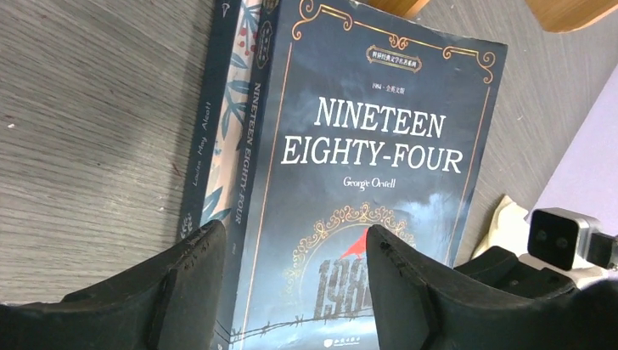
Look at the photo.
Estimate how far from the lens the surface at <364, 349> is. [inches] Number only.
9.2
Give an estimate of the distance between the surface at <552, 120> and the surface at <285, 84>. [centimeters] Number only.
57.3
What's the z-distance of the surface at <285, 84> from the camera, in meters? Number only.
0.160
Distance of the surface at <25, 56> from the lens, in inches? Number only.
5.0
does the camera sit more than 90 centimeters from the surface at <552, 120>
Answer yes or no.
no
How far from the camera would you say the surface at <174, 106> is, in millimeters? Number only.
169
